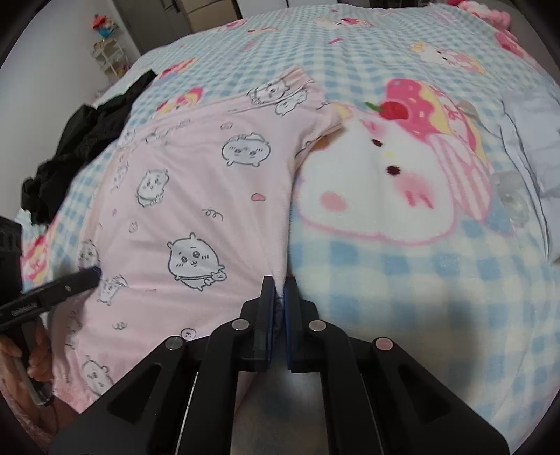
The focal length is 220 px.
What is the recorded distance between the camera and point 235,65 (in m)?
0.305

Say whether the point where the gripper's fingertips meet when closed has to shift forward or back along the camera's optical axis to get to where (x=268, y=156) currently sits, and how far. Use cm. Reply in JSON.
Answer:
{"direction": "forward", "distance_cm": 2.7}

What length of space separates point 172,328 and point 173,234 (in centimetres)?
6.5

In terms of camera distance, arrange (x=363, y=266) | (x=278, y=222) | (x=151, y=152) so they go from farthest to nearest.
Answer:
1. (x=151, y=152)
2. (x=278, y=222)
3. (x=363, y=266)

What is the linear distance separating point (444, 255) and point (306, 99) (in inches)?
6.87

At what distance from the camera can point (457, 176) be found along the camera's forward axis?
0.113m

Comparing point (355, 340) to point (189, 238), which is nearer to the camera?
point (355, 340)

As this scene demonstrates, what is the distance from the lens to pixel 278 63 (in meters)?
0.262

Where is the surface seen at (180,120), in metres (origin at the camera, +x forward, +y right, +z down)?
(0.217, -0.119, -0.130)

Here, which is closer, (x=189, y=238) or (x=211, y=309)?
(x=211, y=309)

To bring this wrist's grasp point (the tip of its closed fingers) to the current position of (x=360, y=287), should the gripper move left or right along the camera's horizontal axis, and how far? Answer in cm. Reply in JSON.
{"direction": "right", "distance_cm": 3.8}

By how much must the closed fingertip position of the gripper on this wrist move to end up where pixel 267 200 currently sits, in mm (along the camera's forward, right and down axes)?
(7, -8, -54)

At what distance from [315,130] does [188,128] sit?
139 millimetres

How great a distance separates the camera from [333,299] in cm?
9.2

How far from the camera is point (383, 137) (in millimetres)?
155

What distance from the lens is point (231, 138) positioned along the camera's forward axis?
0.579 ft

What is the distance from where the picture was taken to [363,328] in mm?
84

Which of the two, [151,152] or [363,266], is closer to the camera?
[363,266]

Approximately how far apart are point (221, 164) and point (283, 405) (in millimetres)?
166

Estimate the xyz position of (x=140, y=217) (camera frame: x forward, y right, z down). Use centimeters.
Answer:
(15.7, -11.8, -0.9)

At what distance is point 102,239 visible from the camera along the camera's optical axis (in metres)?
0.161

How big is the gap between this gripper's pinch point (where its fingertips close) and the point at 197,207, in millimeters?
81

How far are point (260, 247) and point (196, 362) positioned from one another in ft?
0.237

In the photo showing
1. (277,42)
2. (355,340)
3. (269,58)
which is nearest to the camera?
(355,340)

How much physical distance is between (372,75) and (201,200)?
0.806 feet

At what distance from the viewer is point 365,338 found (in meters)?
0.081

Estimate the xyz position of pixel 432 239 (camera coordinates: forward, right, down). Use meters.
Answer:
(0.099, 0.087, 0.006)
